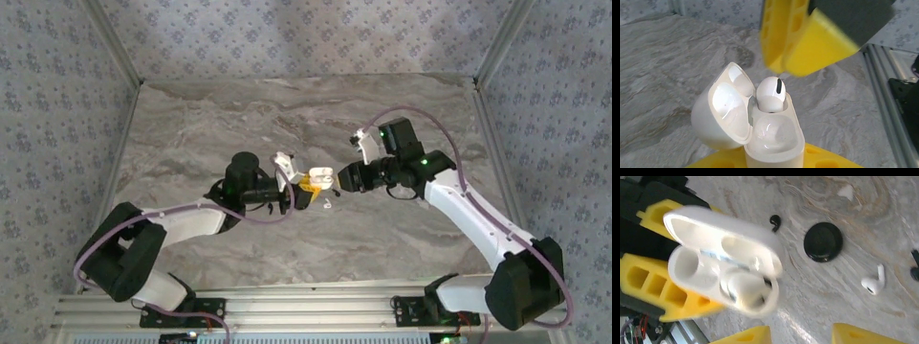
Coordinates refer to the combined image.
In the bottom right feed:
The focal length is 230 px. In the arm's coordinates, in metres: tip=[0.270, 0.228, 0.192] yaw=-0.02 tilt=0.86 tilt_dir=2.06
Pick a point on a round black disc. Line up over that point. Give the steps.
Round black disc: at (822, 241)
Going straight down, the gripper lands at: (885, 319)
Gap right in the image ≈ -0.058 m
Gap up in the image ≈ 0.088 m
Image right, in the arm's axes = (cos(yaw), sin(yaw)) = (cos(-0.02), sin(-0.02)) = (1.000, -0.020)
Image up, in the arm's axes = (-sin(yaw), cos(yaw)) = (0.020, 1.000)
Move = gap right * image right + gap up * image up = -0.058 * (1.000, -0.020) + 0.088 * (0.020, 1.000) = (-0.056, 0.089) m
Goal = tip + move = (0.270, 0.228) + (-0.056, 0.089) = (0.214, 0.317) m
Length of the move = sqrt((-0.056)^2 + 0.089^2) = 0.105 m
Already lined up (within 0.02 m)? 0.105 >= 0.02, so no
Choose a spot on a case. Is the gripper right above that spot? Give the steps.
Case: at (720, 262)
Going straight down, the gripper lands at: (885, 319)
Gap right in the image ≈ -0.039 m
Gap up in the image ≈ 0.032 m
Image right, in the arm's axes = (cos(yaw), sin(yaw)) = (cos(-0.02), sin(-0.02)) = (1.000, -0.020)
Image up, in the arm's axes = (-sin(yaw), cos(yaw)) = (0.020, 1.000)
Move = gap right * image right + gap up * image up = -0.039 * (1.000, -0.020) + 0.032 * (0.020, 1.000) = (-0.038, 0.033) m
Goal = tip + move = (0.270, 0.228) + (-0.038, 0.033) = (0.232, 0.261) m
Length of the move = sqrt((-0.038)^2 + 0.033^2) = 0.050 m
Lined up (within 0.02 m)? 0.050 >= 0.02, so no
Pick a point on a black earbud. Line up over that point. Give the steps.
Black earbud: at (917, 265)
Going straight down, the gripper lands at: (885, 319)
Gap right in the image ≈ 0.036 m
Gap up in the image ≈ 0.053 m
Image right, in the arm's axes = (cos(yaw), sin(yaw)) = (cos(-0.02), sin(-0.02)) = (1.000, -0.020)
Image up, in the arm's axes = (-sin(yaw), cos(yaw)) = (0.020, 1.000)
Move = gap right * image right + gap up * image up = 0.036 * (1.000, -0.020) + 0.053 * (0.020, 1.000) = (0.037, 0.052) m
Goal = tip + move = (0.270, 0.228) + (0.037, 0.052) = (0.307, 0.280) m
Length of the move = sqrt(0.037^2 + 0.052^2) = 0.064 m
Already lined up (within 0.02 m)? 0.064 >= 0.02, so no
